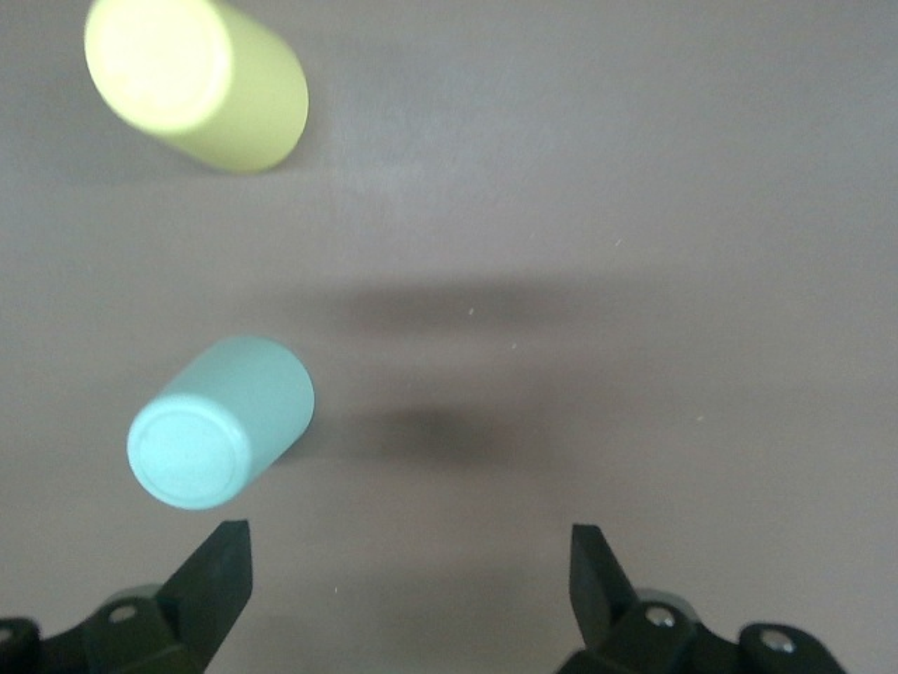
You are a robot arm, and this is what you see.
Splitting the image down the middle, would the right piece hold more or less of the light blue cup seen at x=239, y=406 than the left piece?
less
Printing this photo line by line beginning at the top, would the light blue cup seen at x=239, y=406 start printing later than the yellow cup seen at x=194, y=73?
yes
